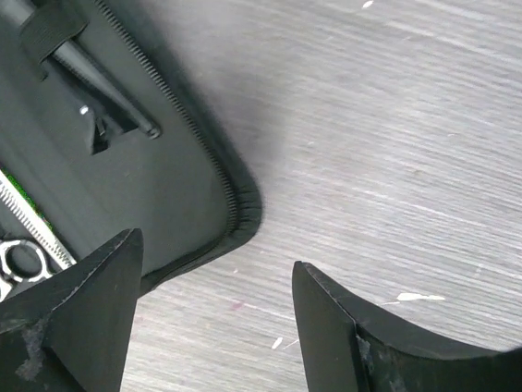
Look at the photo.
So if I just push forward from here, do I pass within 3 centimetres of the pouch near column 111, row 173? -> nope
if the hand moves 3.7 centimetres straight ahead, does it still fall short of the pouch near column 111, row 173 -> yep
